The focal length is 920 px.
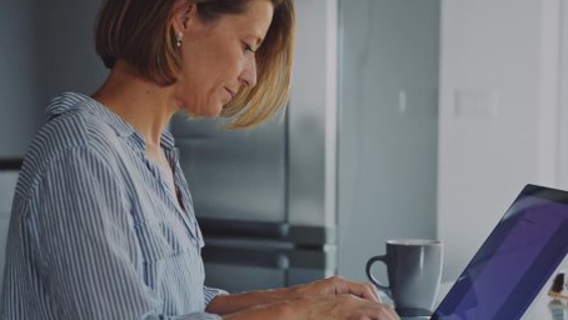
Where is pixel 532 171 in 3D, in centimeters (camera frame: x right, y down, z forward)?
(70, 3, 260)

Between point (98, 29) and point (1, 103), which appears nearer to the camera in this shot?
point (98, 29)

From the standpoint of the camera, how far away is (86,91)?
3.68 meters

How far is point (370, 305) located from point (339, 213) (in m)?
1.69

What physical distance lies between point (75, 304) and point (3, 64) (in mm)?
3312

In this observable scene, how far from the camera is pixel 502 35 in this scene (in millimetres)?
2628

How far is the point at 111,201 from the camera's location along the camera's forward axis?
1031 millimetres

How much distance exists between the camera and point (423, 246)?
143 centimetres

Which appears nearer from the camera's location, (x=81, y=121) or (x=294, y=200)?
(x=81, y=121)

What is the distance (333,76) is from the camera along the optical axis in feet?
9.09

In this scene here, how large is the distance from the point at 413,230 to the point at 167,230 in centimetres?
178

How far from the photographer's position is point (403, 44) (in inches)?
114

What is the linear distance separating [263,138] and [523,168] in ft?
2.56

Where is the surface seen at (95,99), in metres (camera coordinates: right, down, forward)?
(-0.27, -0.09, 1.30)

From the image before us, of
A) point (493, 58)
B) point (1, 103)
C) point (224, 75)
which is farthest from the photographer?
point (1, 103)

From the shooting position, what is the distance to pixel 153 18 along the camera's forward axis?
1244 millimetres

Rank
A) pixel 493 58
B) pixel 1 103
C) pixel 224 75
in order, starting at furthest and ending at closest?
1. pixel 1 103
2. pixel 493 58
3. pixel 224 75

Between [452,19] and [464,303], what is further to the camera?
[452,19]

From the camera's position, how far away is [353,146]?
2836 mm

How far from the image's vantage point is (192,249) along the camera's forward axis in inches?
50.7

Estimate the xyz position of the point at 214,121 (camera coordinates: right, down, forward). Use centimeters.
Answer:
(-22, -12, 294)

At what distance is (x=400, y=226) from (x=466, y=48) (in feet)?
1.97

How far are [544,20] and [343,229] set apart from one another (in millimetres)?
851
